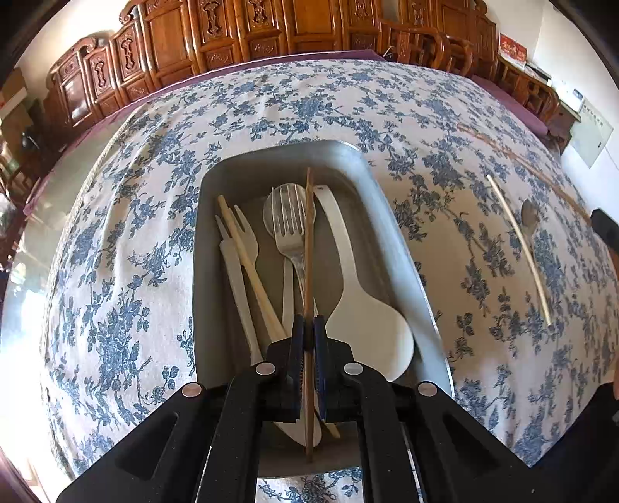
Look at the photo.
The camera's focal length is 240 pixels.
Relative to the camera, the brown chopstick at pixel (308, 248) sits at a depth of 15.0 cm.
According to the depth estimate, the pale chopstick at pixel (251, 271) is 16.1 cm from the camera.
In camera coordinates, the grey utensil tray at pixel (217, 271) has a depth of 15.5 cm.
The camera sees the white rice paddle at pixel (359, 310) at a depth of 14.6 cm.
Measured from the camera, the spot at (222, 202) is 17.0 cm away.
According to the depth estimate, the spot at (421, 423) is 5.4 cm from the camera.
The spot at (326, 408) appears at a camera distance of 6.6 cm.
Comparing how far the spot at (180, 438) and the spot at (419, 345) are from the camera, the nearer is the spot at (180, 438).
